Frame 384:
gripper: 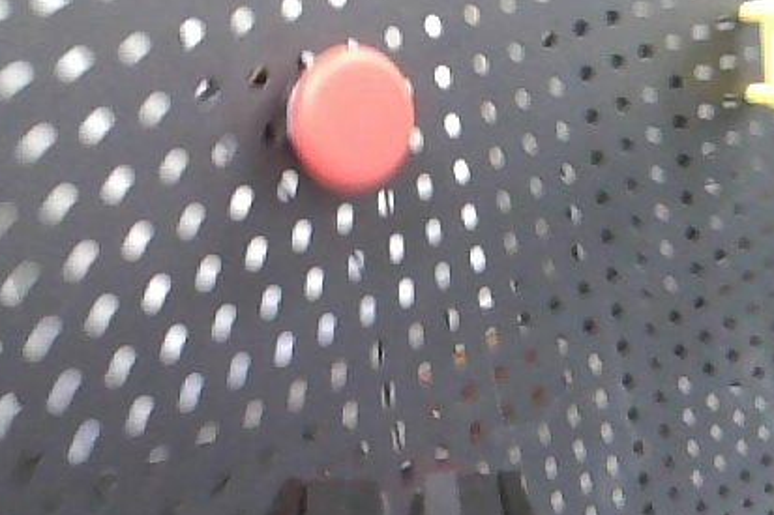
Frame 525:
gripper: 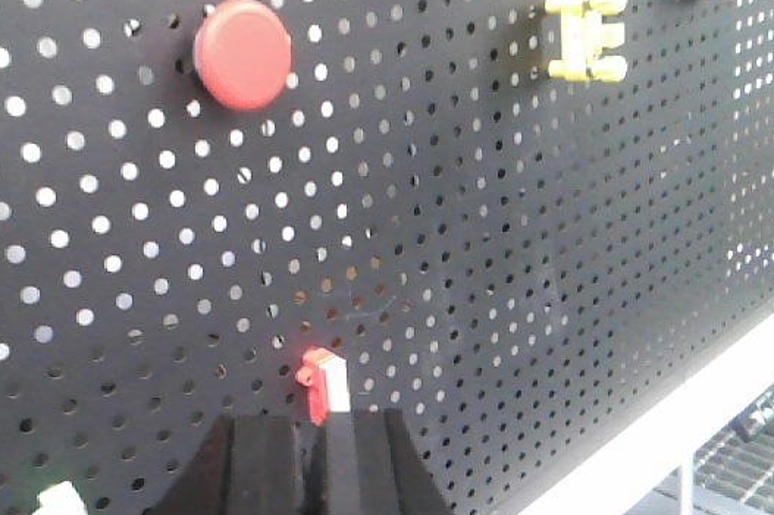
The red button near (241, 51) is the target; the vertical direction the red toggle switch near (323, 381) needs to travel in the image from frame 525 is up.
